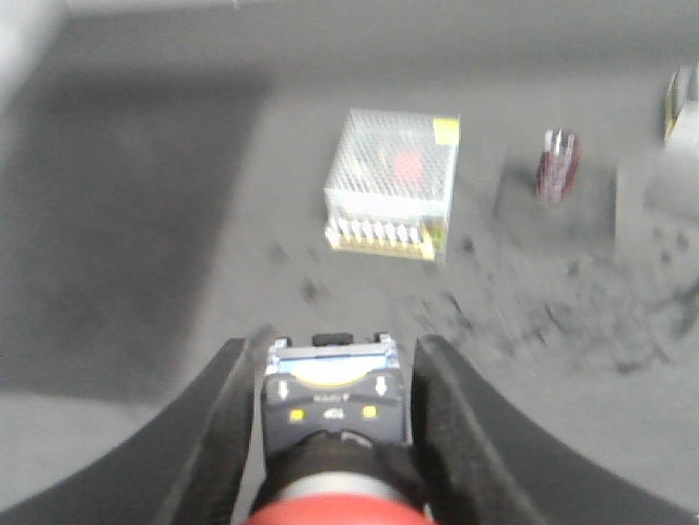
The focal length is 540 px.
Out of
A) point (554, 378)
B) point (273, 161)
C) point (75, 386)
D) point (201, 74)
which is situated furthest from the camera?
point (201, 74)

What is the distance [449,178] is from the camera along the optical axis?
1.439ft

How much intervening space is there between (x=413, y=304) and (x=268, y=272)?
0.393 feet

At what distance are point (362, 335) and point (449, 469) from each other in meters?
0.297

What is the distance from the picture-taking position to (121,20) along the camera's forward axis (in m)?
0.778

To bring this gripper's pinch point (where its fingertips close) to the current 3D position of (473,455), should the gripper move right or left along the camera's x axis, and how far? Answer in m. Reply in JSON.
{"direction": "right", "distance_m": 0.020}

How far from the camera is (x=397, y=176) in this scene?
446mm

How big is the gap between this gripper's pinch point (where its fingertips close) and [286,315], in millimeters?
292

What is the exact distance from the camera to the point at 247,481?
1.080 feet

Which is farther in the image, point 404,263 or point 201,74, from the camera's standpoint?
point 201,74

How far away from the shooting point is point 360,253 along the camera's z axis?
444mm

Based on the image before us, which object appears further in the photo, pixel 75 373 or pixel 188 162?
pixel 188 162

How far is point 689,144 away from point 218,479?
1.784ft

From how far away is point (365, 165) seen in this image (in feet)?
1.504

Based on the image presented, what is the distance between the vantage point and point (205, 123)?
0.591m

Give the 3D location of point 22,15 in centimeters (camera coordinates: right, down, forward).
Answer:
(-42.0, -30.0, 73.0)

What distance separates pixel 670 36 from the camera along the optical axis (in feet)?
2.067

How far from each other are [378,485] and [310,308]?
32.4 cm

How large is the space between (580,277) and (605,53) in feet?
1.115

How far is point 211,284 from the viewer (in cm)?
43.5

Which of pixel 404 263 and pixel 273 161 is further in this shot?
pixel 273 161

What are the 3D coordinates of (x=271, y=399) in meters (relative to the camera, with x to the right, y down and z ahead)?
(-0.012, 0.031, 0.103)

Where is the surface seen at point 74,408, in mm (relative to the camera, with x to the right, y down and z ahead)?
(-178, 115, 372)

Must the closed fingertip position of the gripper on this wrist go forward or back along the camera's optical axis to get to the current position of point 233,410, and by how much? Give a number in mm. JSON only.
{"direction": "back", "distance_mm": 26}

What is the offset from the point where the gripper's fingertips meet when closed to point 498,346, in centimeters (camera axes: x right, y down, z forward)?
(11.3, 4.4, 25.5)

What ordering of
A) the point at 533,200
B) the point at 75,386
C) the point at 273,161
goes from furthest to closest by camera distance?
the point at 273,161 > the point at 533,200 > the point at 75,386

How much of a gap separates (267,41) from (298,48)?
0.160 ft
